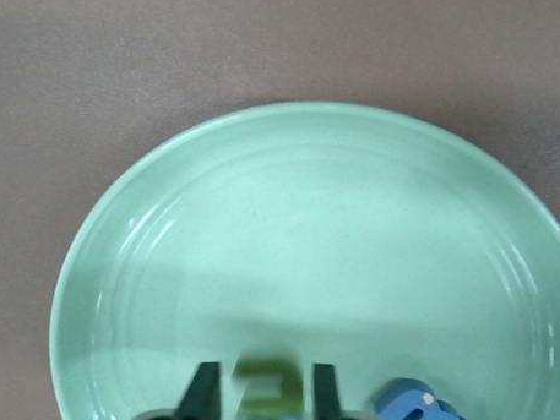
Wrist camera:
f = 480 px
Seen from the camera, the blue m-shaped letter at (422, 413) lies at a depth of 184 mm.
Out of the small green letter at (266, 387) and pixel (493, 201), the one further from the camera is the small green letter at (266, 387).
As far as I can tell, pixel (306, 85) is 175 mm from the camera.
